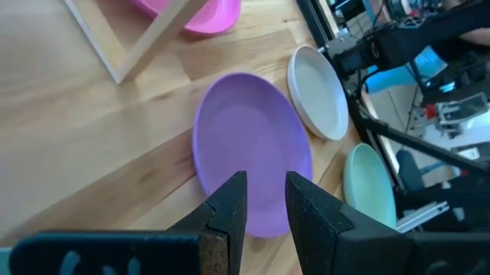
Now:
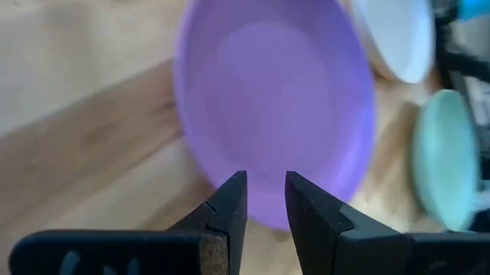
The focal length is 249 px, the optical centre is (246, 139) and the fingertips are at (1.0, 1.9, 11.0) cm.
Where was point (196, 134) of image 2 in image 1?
[204, 175]
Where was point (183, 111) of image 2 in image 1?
[199, 161]
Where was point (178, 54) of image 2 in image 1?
[195, 124]
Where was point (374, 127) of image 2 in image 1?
[311, 169]
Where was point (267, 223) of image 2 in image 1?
[253, 233]
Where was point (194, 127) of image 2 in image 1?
[202, 172]
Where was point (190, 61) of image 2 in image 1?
[200, 131]
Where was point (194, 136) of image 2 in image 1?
[203, 176]
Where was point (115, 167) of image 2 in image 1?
[154, 198]
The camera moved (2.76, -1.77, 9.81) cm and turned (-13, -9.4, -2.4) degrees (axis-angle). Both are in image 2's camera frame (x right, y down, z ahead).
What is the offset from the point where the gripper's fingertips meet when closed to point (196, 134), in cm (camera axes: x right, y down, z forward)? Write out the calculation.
In image 1: (204, 175)
Lens distortion: small
Corrected for the turn = (204, 175) rotated by (13, 9.4, 2.4) degrees = (245, 117)
Shift in x = 245 − 196 = 49 px
Pixels from centre = 245 − 246 = -1 px
Depth = (focal length × move right − pixels from centre × move ahead) ÷ shift = (249 × 2.76 − (-1) × 9.81) ÷ 49 = (687.24 − (-9.81)) ÷ 49 = 697.05 ÷ 49 = 14.2 cm
Right of the camera = (x − centre x) × depth ÷ focal length = (196 − 246) × 14.2 ÷ 249 = -2.9 cm
Down from the camera = (y − centre y) × depth ÷ focal length = (134 − 139) × 14.2 ÷ 249 = -0.3 cm
From the fingertips = (right, down, depth) − fingertips = (-2.9, -0.3, 14.2) − (1.0, 1.9, 11.0) = (-3.9, -2.2, 3.2) cm
Between the fingers? no
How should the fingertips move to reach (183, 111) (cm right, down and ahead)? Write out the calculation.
In image 1: (199, 161)
Lens distortion: small
Corrected for the turn = (199, 161) rotated by (13, 9.4, 2.4) degrees = (241, 103)
Shift in x = 241 − 183 = 58 px
Pixels from centre = 241 − 246 = -5 px
Depth = (focal length × move right − pixels from centre × move ahead) ÷ shift = (249 × 2.76 − (-5) × 9.81) ÷ 58 = (687.24 − (-49.05)) ÷ 58 = 736.29 ÷ 58 = 12.7 cm
Right of the camera = (x − centre x) × depth ÷ focal length = (183 − 246) × 12.7 ÷ 249 = -3.2 cm
Down from the camera = (y − centre y) × depth ÷ focal length = (111 − 139) × 12.7 ÷ 249 = -1.4 cm
From the fingertips = (right, down, depth) − fingertips = (-3.2, -1.4, 12.7) − (1.0, 1.9, 11.0) = (-4.2, -3.3, 1.7) cm
Between the fingers? no
